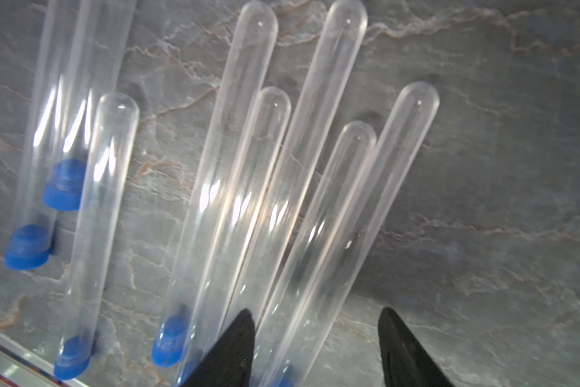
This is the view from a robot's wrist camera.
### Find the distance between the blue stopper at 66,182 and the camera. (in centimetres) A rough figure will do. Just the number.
11

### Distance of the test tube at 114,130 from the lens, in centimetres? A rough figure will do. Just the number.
11

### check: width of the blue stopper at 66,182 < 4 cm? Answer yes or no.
Yes

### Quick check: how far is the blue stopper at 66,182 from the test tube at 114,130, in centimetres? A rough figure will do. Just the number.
3

